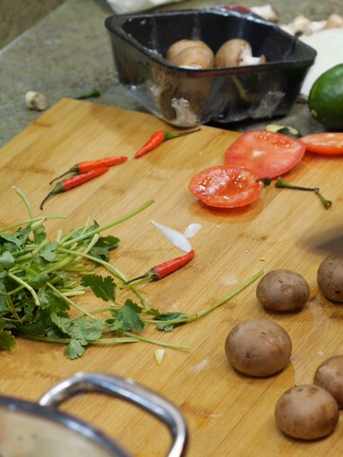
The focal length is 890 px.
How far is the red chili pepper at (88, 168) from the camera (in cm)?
218.7
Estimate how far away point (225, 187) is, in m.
2.078
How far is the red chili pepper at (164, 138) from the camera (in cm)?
226.7
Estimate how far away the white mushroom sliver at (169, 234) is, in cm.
197.3
